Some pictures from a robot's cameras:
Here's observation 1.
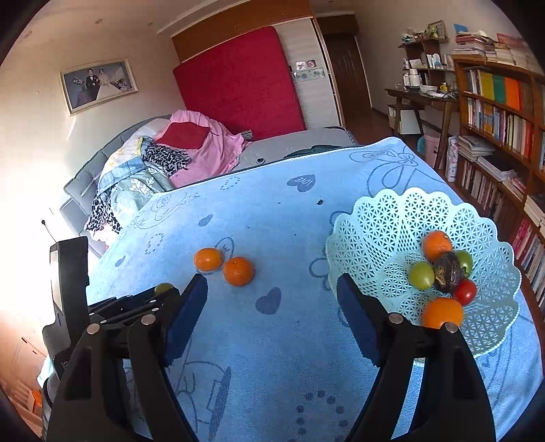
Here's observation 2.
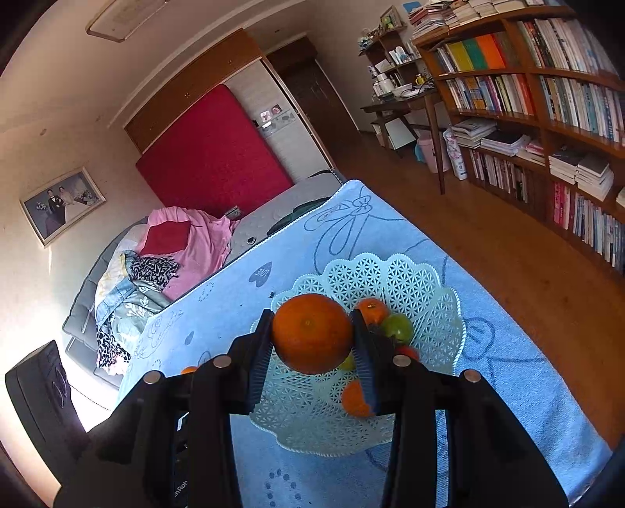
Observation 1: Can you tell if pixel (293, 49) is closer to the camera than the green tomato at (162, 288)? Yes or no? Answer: No.
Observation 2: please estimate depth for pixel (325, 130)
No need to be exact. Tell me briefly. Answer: Roughly 4.9 meters from the viewpoint.
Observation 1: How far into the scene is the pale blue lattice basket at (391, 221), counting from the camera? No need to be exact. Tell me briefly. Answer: 0.2 meters or so.
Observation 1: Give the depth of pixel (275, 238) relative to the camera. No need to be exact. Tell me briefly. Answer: Pixel (275, 238) sits about 0.3 meters away.
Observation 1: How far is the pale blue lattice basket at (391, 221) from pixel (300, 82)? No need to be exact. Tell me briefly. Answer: My estimate is 3.3 meters.
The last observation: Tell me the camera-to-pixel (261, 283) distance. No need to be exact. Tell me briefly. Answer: Estimated at 0.5 meters.
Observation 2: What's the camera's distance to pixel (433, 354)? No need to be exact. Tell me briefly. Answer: I'd say 0.2 meters.
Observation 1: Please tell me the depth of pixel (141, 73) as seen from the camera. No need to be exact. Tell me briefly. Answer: Somewhere near 1.9 meters.
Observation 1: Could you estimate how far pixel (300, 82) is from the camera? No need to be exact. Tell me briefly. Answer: Approximately 2.7 meters.
